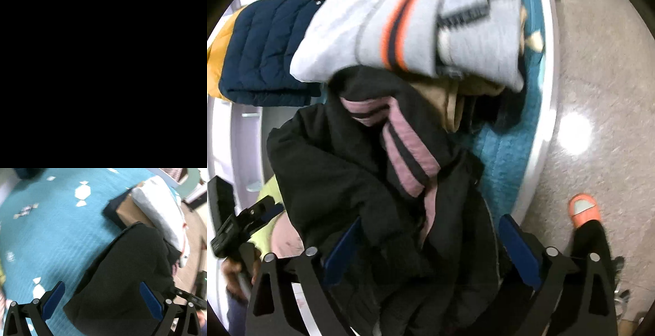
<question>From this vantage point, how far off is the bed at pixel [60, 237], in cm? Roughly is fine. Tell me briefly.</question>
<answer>Estimated at 33 cm.</answer>
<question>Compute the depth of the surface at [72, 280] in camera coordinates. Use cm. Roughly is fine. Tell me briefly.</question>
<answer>31 cm, roughly.</answer>
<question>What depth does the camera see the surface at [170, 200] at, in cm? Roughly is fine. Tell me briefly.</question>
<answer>About 22 cm from the camera.</answer>
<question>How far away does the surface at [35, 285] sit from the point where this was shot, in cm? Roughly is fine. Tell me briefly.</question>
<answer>Depth: 29 cm.</answer>
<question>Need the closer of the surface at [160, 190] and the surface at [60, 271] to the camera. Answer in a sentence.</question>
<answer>The surface at [160, 190] is closer.</answer>
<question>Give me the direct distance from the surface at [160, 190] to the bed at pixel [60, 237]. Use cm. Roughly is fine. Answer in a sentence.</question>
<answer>That's roughly 40 cm.</answer>
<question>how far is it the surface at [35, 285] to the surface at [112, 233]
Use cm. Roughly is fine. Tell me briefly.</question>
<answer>Roughly 39 cm in a straight line.</answer>
